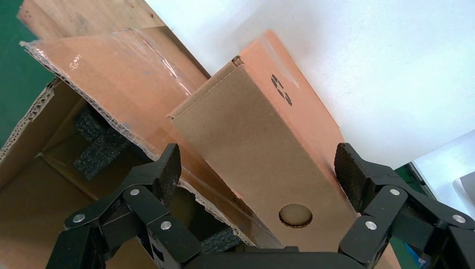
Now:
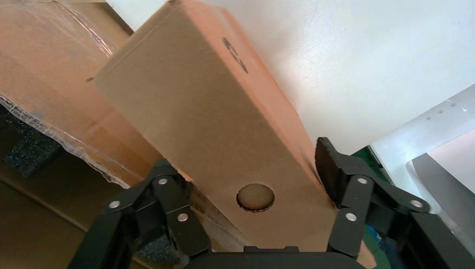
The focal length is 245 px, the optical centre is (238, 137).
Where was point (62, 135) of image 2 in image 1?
[144, 143]
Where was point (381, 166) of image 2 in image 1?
[423, 183]
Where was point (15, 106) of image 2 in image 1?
[112, 119]
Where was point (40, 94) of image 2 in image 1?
[127, 108]
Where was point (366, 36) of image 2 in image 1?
[413, 52]
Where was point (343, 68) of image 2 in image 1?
[388, 82]
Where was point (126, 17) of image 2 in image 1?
[183, 39]
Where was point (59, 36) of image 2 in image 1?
[136, 58]
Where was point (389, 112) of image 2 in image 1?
[437, 127]
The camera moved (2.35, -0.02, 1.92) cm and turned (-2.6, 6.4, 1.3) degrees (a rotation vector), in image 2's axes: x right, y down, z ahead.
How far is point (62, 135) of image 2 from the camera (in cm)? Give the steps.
Match in image 1: (144, 143)
Lens distortion: small
Without the rotation = (144, 143) rotated by (2.6, -6.4, -1.3) degrees = (111, 134)
Parallax in x = 111 - 62 = 49 px
Pixels from centre = 111 - 238 = -127 px
Depth = (focal length * move right - pixels from centre * move ahead) / parallax = (245 * 2.35 - (-127) * 1.92) / 49 = (575.75 - (-243.84)) / 49 = 819.59 / 49 = 16.7 cm
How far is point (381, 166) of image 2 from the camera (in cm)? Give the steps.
Match in image 1: (423, 183)
Lens distortion: small
Without the rotation = (423, 183) rotated by (2.6, -6.4, -1.3) degrees = (383, 165)
Parallax in x = 383 - 381 = 2 px, too small to triangulate
Depth by eye: about 95.4 cm
